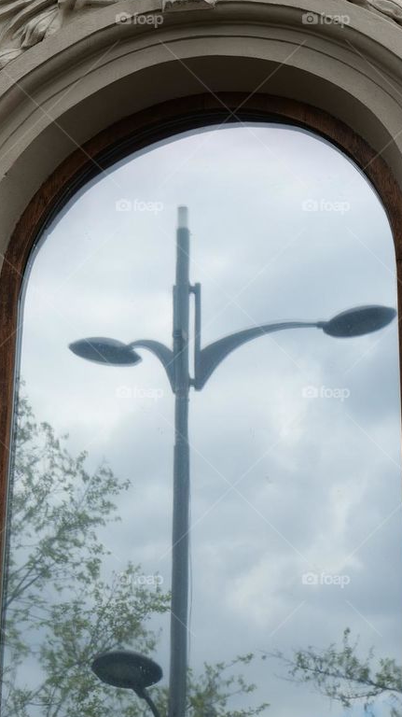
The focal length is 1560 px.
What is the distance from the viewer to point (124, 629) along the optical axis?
20.1 ft

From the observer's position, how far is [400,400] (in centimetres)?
614

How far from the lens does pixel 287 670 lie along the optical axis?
5.90 meters

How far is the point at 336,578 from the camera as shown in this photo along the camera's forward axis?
19.6 ft

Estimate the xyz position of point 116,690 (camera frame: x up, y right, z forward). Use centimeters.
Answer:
(-128, -33, 605)

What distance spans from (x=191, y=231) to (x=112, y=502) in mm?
1241

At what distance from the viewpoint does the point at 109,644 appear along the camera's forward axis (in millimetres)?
6115

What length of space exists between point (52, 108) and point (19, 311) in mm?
887

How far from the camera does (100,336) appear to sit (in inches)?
262

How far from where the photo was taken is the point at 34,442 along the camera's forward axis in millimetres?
6510

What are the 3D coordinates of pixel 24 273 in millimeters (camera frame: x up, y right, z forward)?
(372, -767, 6794)

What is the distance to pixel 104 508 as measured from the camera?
635cm

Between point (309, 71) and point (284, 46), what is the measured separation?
0.17 meters

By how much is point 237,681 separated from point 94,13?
9.52 feet

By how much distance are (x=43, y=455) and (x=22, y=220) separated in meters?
1.08

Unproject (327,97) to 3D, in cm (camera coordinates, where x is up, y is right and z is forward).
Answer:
(110, 54, 661)

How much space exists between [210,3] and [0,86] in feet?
3.19

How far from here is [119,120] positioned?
7.00 metres
